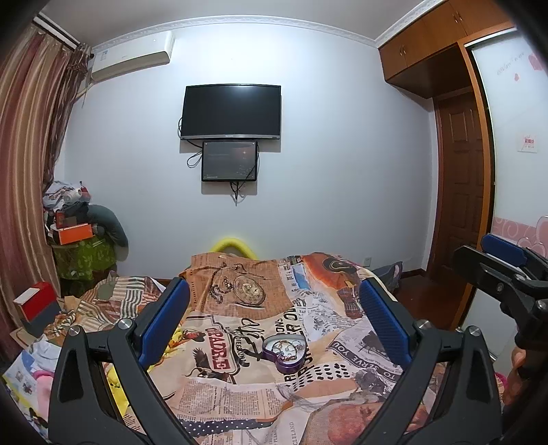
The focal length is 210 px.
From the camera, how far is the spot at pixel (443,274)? ~164 cm.
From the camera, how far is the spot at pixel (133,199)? ~141 cm.
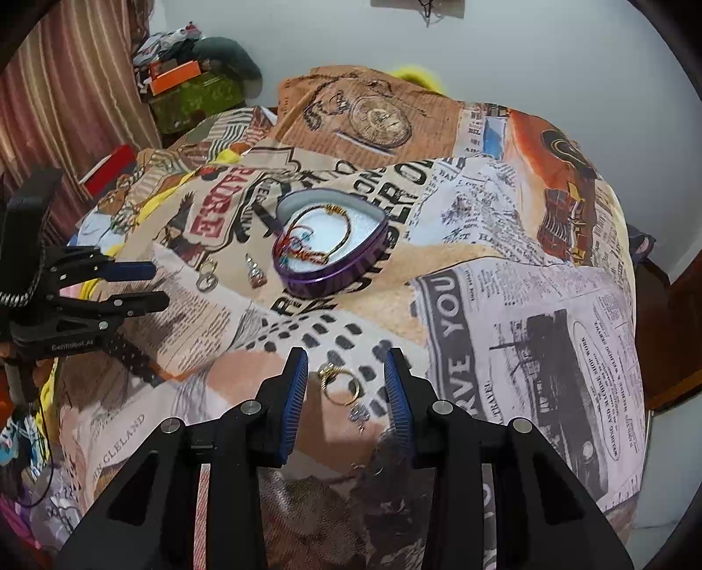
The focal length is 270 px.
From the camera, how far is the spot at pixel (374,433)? ~13 cm.
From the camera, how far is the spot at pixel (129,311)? ~16 cm.
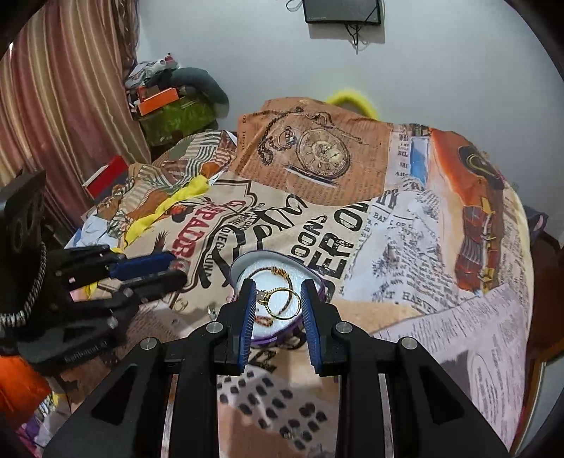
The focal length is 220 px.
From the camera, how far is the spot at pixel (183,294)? ~26 cm.
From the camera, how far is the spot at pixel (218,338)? ~7 cm.
